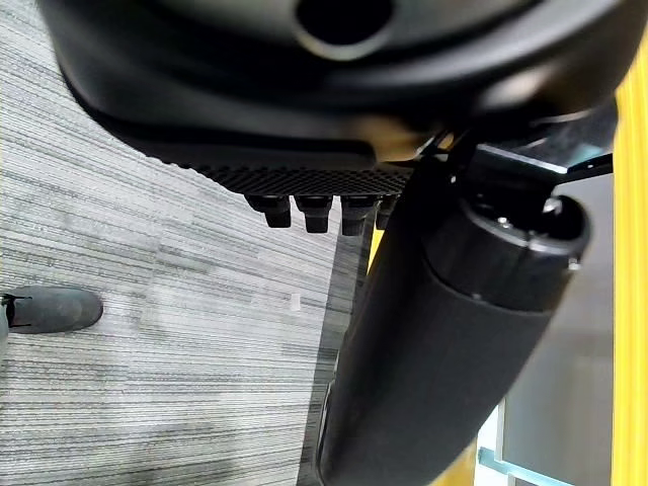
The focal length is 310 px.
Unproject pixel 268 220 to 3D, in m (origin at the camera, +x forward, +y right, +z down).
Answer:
(0.196, -0.045, -0.022)

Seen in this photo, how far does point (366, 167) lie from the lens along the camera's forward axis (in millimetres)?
71

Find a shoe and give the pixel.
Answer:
(52, 310)

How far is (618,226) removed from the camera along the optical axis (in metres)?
0.358

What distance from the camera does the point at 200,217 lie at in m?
0.578

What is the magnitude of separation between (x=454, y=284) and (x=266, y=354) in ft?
2.102

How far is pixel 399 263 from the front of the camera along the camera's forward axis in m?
0.071

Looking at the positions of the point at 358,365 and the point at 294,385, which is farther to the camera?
the point at 294,385

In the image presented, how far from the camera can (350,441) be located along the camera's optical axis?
92 mm

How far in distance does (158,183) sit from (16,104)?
0.684ft

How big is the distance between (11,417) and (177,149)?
602 millimetres

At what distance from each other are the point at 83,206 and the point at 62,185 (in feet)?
0.127

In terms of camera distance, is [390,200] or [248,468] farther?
[248,468]

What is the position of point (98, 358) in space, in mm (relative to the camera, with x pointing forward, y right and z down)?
(478, -374, 163)

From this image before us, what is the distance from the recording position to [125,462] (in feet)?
1.605

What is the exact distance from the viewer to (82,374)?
46.5 centimetres

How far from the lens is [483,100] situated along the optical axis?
5.1cm
